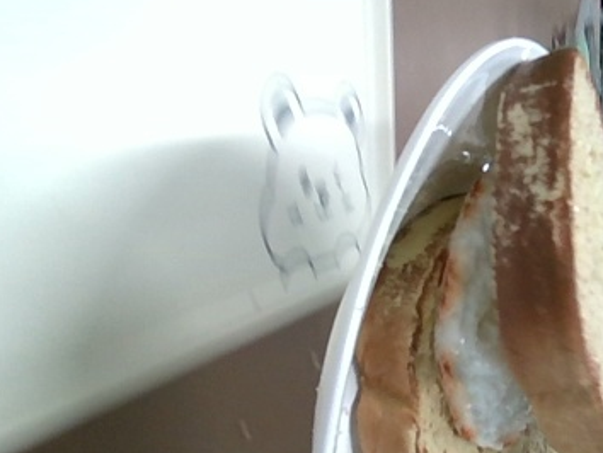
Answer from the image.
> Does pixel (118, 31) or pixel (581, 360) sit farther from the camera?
pixel (118, 31)
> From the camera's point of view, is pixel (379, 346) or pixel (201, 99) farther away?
pixel (201, 99)
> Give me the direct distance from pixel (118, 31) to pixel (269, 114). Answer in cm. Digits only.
9.4
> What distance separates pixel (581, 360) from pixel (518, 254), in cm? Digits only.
2.7
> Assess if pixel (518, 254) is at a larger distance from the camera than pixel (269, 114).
No
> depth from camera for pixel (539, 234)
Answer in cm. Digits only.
13.6
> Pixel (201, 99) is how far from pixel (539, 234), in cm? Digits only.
17.4
